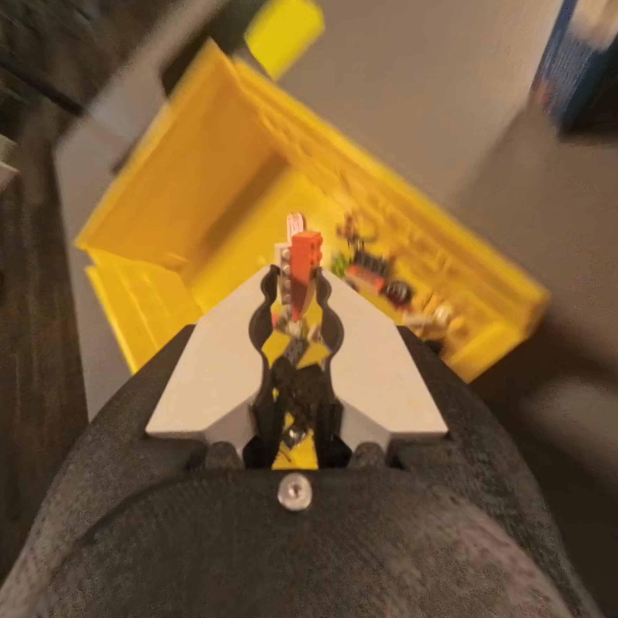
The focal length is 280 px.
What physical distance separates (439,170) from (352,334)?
212 mm

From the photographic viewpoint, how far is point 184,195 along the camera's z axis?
0.929 feet

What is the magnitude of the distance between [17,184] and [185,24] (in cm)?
293.7

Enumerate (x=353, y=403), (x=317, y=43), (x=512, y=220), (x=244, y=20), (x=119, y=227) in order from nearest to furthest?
(x=353, y=403) < (x=512, y=220) < (x=119, y=227) < (x=317, y=43) < (x=244, y=20)

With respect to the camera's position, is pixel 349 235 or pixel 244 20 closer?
pixel 349 235

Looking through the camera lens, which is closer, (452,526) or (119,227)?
(452,526)

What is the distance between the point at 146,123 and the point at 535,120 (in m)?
0.479

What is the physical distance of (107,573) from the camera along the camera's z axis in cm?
4.1

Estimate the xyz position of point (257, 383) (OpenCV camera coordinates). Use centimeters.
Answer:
(-1.4, 2.0, 7.5)

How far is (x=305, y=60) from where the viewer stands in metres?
0.302

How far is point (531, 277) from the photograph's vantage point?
20.4cm

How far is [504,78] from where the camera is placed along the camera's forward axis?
8.78 inches

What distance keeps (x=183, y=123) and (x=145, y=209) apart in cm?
8.9

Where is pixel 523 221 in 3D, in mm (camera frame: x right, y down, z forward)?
(155, -64, 210)

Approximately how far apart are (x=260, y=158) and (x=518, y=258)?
255 mm

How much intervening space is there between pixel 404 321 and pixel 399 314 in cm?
1.3

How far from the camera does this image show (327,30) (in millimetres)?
295

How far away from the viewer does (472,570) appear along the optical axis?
1.74 inches

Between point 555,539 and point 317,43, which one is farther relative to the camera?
point 317,43

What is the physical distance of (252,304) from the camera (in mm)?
104

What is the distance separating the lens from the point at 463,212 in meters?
0.226

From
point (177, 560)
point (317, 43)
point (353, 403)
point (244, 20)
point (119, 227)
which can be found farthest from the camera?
point (244, 20)

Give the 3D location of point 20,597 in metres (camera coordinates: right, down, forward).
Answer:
(-0.043, 0.042, 0.042)
